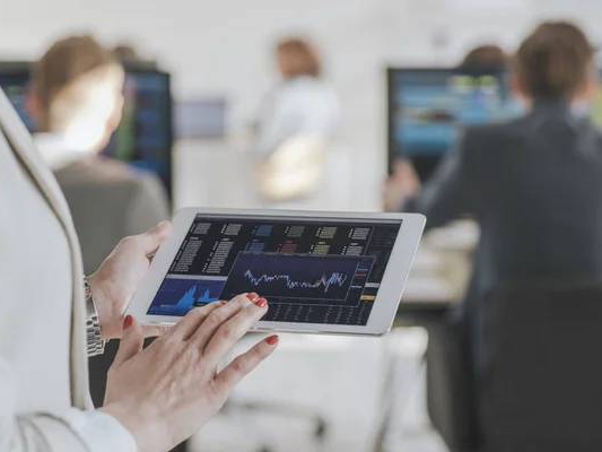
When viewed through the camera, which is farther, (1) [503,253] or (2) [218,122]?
(2) [218,122]

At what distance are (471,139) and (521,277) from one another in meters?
0.30

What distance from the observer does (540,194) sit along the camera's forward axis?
2256 mm

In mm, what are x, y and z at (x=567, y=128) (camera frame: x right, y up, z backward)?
(551, 202, -2327)

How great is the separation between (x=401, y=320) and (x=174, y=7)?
221 inches

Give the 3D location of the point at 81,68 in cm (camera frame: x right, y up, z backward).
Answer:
(-45, 33, -232)

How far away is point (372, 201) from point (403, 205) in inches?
119

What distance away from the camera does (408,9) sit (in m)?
7.74

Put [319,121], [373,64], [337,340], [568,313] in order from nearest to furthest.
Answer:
[568,313] → [337,340] → [319,121] → [373,64]

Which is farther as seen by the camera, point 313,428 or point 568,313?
point 313,428

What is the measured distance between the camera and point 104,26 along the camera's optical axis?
7.83m

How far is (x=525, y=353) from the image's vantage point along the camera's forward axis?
1978 millimetres

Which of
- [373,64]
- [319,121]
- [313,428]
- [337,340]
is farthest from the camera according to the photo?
[373,64]

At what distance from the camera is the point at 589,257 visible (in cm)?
228

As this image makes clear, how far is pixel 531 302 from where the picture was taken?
1.92 meters

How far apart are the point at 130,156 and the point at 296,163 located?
2713 mm

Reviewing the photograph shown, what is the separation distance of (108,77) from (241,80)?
18.1ft

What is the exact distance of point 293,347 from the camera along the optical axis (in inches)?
172

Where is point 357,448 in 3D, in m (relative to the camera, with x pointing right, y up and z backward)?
(0.16, -0.65, -3.27)

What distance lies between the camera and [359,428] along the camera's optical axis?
3.43 metres

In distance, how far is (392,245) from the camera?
0.92m

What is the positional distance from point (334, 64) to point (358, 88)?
0.77ft
